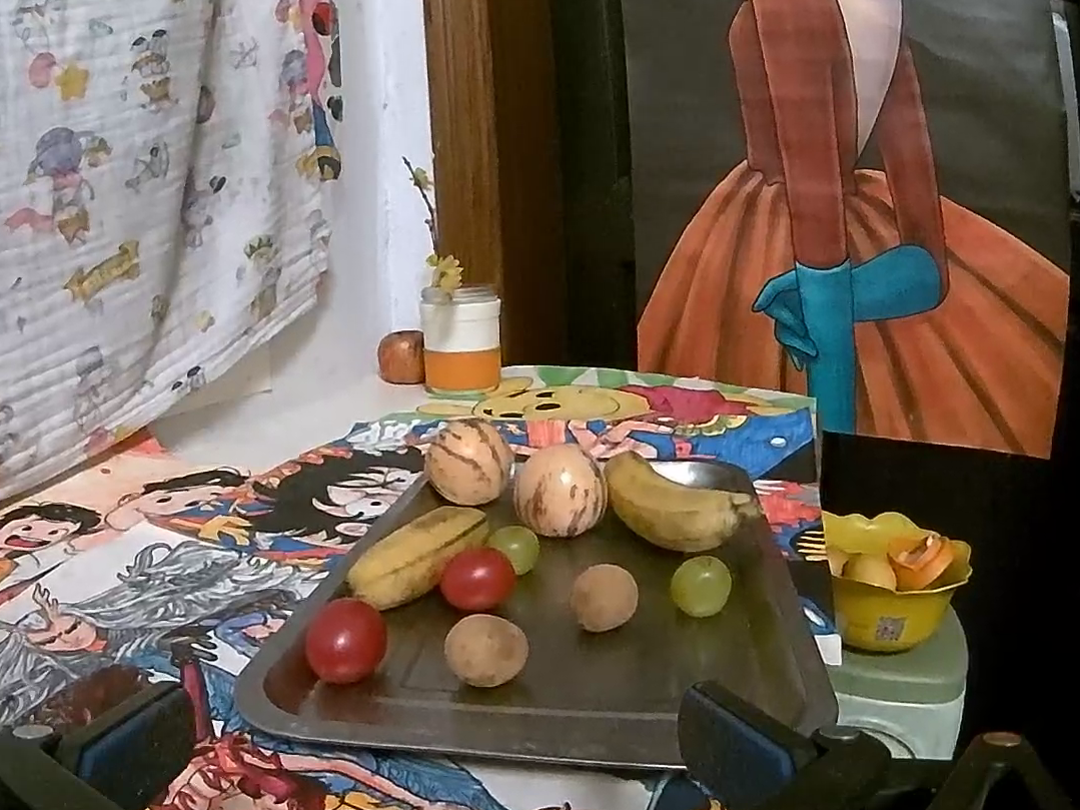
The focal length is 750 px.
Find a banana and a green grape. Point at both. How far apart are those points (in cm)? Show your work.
Banana: pixel (413, 557), depth ≈ 32.6 cm
Green grape: pixel (703, 588), depth ≈ 29.1 cm
Gap in the image plane ≈ 11.9 cm
Depth gap = 32.6 − 29.1 = 3.5 cm
Straight-line distance = √(gap in the image plane² + depth gap²) = √(11.9² + 3.5²) = 12.4 cm
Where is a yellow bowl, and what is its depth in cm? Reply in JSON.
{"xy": [880, 620], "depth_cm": 65.7}
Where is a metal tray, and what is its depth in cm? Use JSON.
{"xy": [591, 701], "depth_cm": 25.4}
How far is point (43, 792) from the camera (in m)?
0.066
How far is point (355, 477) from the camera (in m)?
0.512
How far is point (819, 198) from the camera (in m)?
0.783
